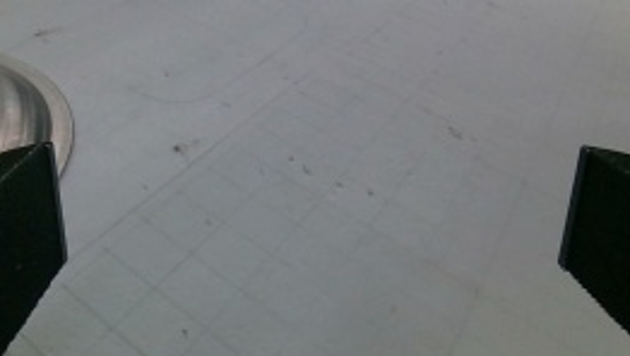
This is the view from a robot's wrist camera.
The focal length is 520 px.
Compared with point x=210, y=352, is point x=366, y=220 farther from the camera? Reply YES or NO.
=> YES
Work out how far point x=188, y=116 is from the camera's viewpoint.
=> 10.0 inches
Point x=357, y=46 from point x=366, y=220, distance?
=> 6.3 inches
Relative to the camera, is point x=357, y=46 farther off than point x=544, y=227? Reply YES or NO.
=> YES
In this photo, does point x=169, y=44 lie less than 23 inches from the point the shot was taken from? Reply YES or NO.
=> YES
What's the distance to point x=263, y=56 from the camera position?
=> 12.3 inches
